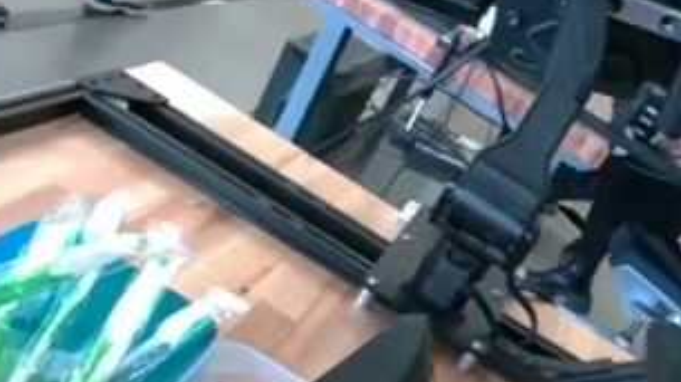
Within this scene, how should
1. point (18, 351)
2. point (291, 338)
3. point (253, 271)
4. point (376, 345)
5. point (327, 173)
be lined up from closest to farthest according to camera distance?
point (376, 345) → point (18, 351) → point (291, 338) → point (253, 271) → point (327, 173)

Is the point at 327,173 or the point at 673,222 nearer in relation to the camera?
the point at 327,173

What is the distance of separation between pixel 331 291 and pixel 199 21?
130.67 inches

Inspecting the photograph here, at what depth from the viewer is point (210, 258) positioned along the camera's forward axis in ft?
2.022

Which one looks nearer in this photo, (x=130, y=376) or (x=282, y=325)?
(x=130, y=376)

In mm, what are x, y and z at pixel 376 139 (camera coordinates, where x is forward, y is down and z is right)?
(2917, -202, 154)

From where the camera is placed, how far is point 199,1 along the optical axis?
3.986 m

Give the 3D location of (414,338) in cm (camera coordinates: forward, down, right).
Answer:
(9.5, 2.0, 1.0)

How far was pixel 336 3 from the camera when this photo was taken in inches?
67.74

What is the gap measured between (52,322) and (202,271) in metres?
0.193

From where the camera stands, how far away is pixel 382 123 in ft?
9.640

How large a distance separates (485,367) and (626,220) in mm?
1555

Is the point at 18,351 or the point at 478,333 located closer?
the point at 18,351

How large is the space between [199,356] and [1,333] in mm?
97

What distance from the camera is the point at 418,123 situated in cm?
302.5

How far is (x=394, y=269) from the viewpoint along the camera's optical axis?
2.199 ft

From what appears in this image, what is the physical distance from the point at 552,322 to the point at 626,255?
145.4 cm

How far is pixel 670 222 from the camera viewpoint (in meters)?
1.949

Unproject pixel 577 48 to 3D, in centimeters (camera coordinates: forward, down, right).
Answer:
(22.4, -4.6, 7.5)

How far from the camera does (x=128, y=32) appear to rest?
3.249m

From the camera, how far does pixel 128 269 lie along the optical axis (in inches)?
17.84

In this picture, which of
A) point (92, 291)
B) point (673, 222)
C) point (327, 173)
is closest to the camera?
point (92, 291)

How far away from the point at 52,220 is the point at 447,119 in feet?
8.976
